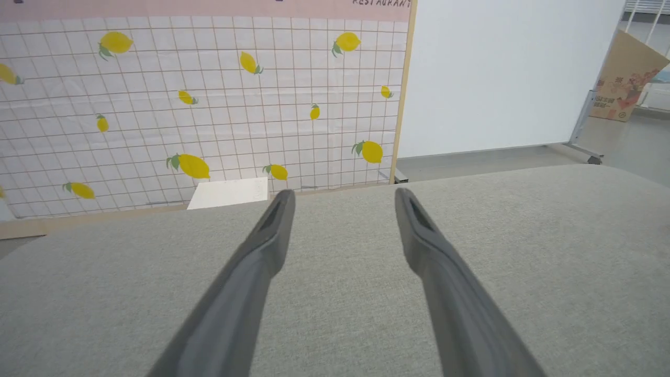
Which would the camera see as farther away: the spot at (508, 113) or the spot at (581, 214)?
It would be the spot at (508, 113).

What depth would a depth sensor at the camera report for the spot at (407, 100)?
Approximately 37.8 inches.

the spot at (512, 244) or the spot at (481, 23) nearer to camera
The nearer one is the spot at (512, 244).

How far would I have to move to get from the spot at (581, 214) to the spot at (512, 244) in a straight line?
They're about 5.8 inches apart.

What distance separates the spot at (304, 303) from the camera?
Looks like 8.5 inches.

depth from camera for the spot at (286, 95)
It's roughly 27.9 inches from the lens.

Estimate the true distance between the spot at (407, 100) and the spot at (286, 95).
Roughly 18.9 inches.

